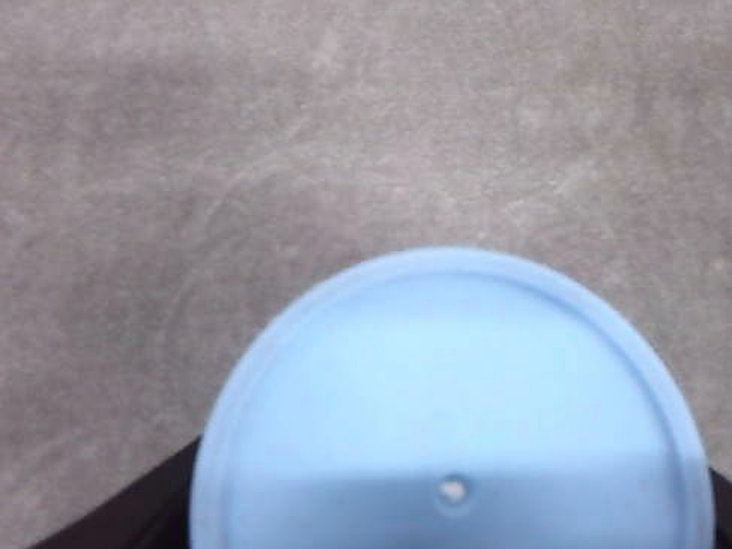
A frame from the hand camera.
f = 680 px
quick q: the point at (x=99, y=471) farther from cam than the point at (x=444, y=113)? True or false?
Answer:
False
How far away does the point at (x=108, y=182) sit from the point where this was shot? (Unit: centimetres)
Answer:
20.3
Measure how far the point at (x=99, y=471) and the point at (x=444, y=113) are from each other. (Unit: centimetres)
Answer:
13.9
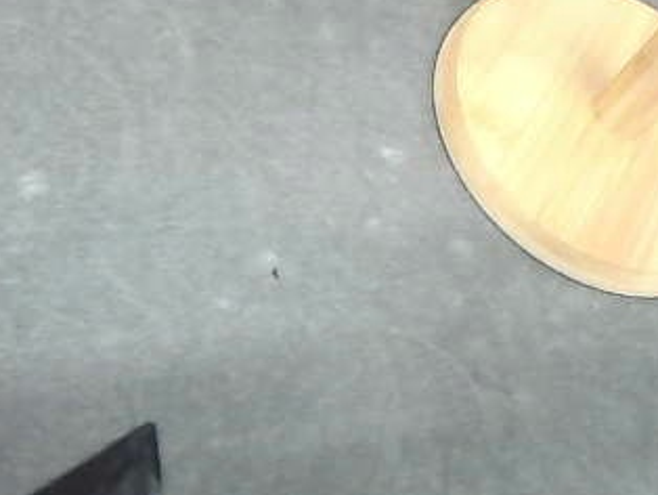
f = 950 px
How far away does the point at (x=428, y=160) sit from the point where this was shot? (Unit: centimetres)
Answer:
36.5
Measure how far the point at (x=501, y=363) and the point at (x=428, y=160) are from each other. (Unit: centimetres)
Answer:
8.5
